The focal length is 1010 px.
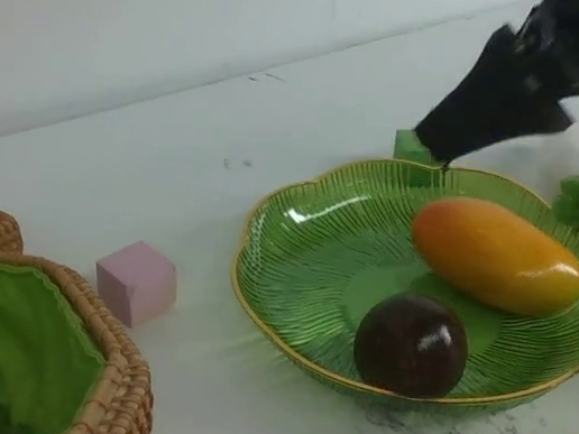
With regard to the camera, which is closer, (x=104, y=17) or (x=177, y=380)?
(x=177, y=380)

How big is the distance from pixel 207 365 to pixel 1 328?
5.75 inches

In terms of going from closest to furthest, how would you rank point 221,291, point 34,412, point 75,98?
point 34,412 → point 221,291 → point 75,98

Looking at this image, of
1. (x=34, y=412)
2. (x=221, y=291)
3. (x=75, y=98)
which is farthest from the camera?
(x=75, y=98)

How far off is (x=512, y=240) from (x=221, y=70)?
1.283 feet

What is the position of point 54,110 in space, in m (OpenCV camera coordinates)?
(-0.193, -0.088, 0.844)

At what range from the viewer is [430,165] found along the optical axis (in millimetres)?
731

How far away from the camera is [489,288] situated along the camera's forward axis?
61.6 centimetres

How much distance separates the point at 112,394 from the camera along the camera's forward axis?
41.5cm

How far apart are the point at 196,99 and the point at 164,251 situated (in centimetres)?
22.4

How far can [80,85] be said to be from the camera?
2.770 ft

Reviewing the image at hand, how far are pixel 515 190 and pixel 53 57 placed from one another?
38.0 centimetres

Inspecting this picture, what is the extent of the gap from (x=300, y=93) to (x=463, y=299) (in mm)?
321

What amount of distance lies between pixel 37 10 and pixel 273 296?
0.314 metres

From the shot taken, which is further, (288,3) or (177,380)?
(288,3)

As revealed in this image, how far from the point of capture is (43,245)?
0.695 metres

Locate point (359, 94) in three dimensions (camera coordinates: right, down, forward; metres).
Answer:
(0.063, -0.109, 0.899)

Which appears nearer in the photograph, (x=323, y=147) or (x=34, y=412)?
(x=34, y=412)

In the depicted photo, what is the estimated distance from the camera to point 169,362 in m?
0.601

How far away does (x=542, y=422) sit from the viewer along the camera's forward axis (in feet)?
1.875

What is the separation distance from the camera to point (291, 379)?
59.2 centimetres

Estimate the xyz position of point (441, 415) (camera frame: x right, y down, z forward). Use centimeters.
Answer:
(8.5, 11.2, 56.9)

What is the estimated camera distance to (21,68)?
2.651 feet
